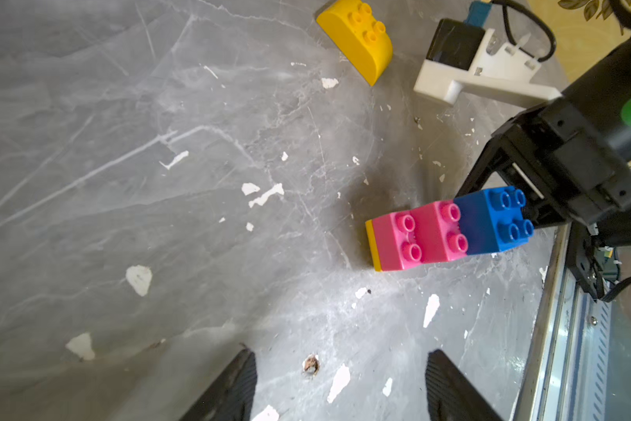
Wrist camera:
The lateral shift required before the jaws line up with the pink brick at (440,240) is 5.6 centimetres right.
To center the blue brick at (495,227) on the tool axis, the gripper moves 8.1 centimetres right and 2.3 centimetres up.
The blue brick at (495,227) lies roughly 10.0 centimetres from the fingertips.
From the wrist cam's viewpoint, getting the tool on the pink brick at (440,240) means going up.
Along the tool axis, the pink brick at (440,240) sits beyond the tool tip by 5.9 centimetres.
